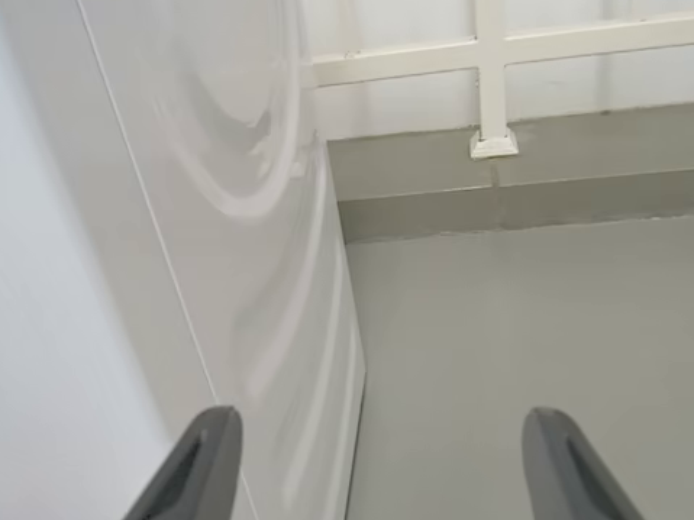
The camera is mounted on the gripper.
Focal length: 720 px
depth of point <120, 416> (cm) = 29.2
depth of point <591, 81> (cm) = 129.2
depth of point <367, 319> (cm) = 97.8
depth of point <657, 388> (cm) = 75.6
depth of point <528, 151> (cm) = 120.8
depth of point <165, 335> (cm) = 30.7
